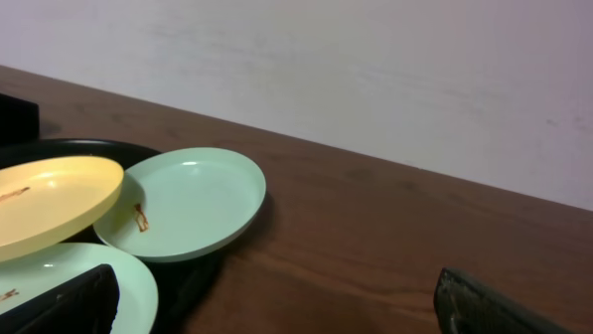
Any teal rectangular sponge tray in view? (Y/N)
N
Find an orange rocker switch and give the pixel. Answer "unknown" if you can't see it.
unknown
From the jaws, how far left or right is the plates located at (x=191, y=200)? In mm, please. Answer "unknown" if you can't see it.
left: 97
